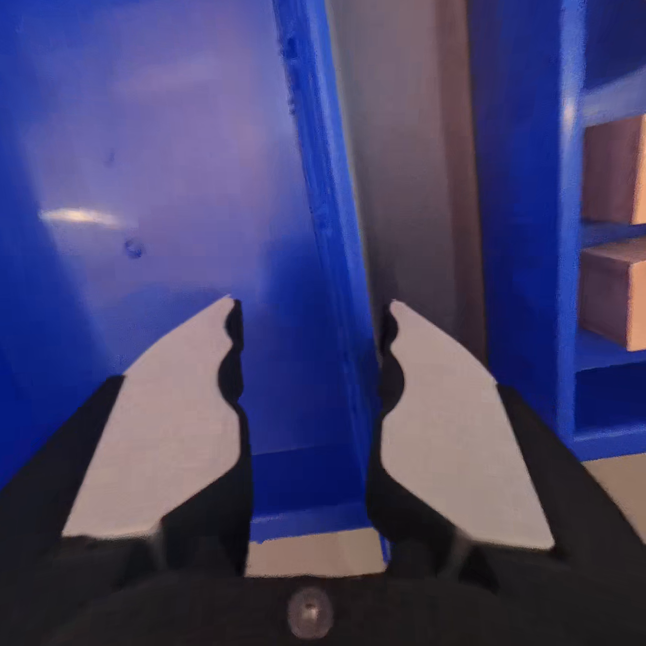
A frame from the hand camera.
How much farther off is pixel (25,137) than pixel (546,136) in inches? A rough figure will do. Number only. 3
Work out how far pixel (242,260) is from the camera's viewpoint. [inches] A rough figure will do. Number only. 8
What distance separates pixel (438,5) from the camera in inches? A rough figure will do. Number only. 7
